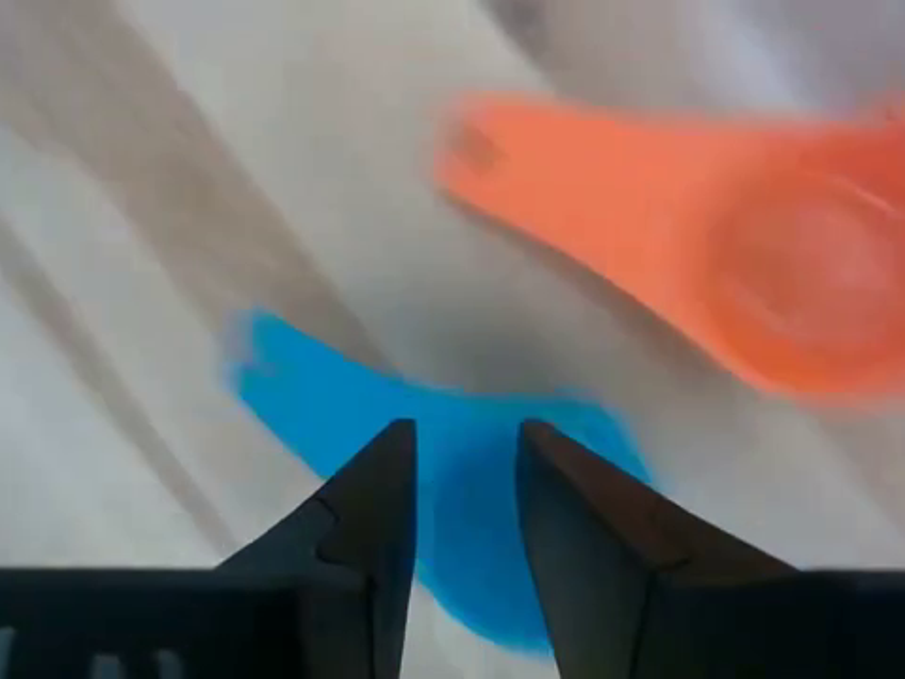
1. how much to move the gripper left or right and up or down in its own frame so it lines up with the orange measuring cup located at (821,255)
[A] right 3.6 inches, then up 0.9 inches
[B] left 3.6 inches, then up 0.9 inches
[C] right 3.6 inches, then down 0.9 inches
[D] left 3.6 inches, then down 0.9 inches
A
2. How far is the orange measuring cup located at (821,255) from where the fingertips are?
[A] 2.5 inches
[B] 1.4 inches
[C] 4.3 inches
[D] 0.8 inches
C
